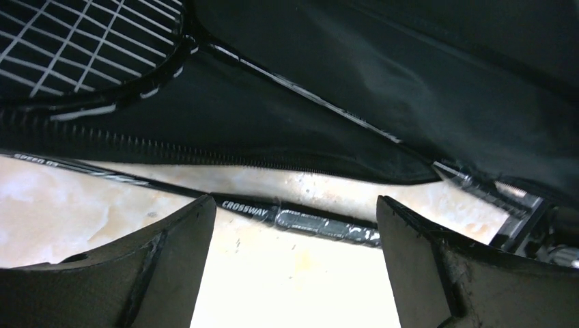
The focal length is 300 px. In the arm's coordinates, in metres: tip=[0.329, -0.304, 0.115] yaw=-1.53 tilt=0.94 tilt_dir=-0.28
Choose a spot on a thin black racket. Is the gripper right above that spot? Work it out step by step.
Thin black racket: at (292, 216)
Spot straight below the gripper: (246, 188)
Offset right in the picture ≈ 0.034 m
Offset up in the picture ≈ -0.022 m
Picture right, in the arm's axes = (cos(yaw), sin(yaw)) = (cos(-1.53), sin(-1.53)) = (0.041, -0.999)
Picture up, in the arm's axes = (-sin(yaw), cos(yaw)) = (0.999, 0.041)
Move = offset right × picture right + offset up × picture up = 0.034 × (0.041, -0.999) + (-0.022) × (0.999, 0.041) = (-0.021, -0.035) m
Goal = tip + move = (0.329, -0.304) + (-0.021, -0.035) = (0.308, -0.339) m
Distance to move = √((-0.021)² + (-0.035)²) = 0.041 m
Lined up (within 0.02 m)? 0.041 ≥ 0.02, so no
